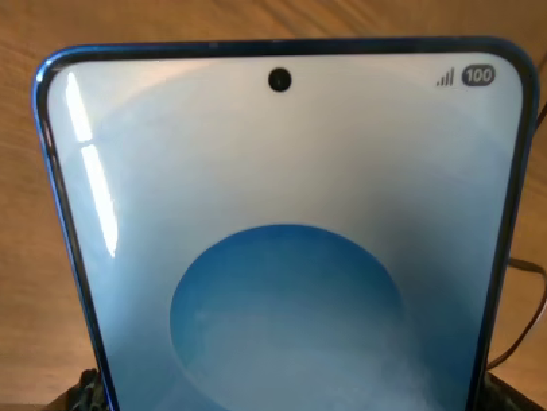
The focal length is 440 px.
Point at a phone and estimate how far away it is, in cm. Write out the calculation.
Location: (287, 174)
Opposite edges: (73, 267), (506, 259)
Apparent span = √((506 − 73)² + (267 − 259)²) = 433 px
Real span ≈ 7.4 cm
Distance = focal length × real span ÷ apparent span = 440 × 7.4 ÷ 433 = 7.5 cm
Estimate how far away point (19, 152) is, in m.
0.23
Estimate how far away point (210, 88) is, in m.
0.07
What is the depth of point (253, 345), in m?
0.08
